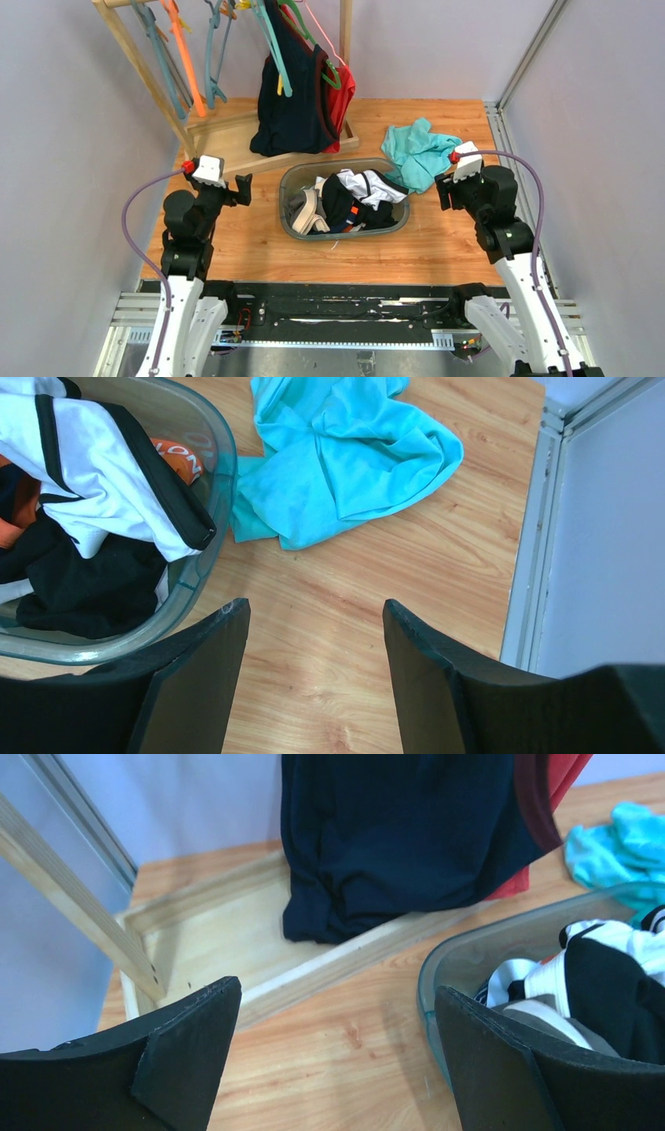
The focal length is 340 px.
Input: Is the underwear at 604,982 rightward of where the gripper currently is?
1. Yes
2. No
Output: 1
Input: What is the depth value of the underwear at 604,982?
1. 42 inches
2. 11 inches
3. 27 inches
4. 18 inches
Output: 2
